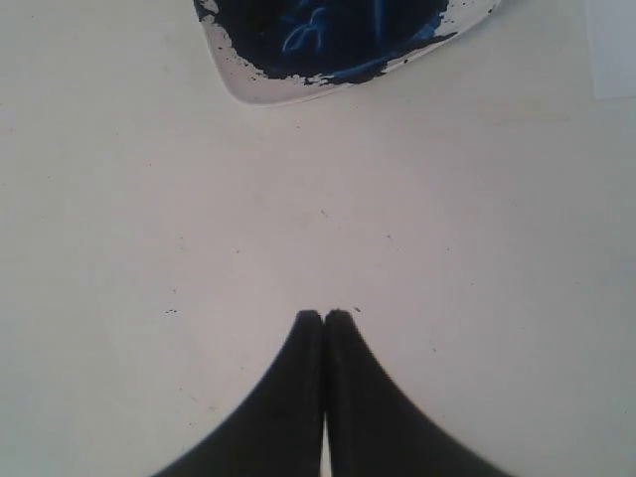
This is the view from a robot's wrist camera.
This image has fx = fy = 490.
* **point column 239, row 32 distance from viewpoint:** 0.414 meters.
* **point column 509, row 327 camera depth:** 0.337 meters.
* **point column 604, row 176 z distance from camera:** 0.342 meters.
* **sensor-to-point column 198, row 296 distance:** 0.390 meters.
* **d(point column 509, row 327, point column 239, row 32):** 0.313 meters.
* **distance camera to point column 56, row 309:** 0.416 meters.
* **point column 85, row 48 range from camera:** 0.457 meters.
